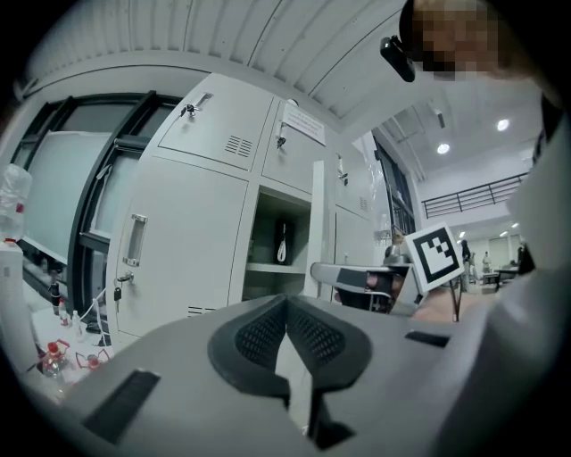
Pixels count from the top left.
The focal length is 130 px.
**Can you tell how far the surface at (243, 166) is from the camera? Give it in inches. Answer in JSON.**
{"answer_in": 13}

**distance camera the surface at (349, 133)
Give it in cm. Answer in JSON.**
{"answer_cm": 133}

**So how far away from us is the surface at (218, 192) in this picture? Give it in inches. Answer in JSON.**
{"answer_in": 12}

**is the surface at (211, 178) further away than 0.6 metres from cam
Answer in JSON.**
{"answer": false}

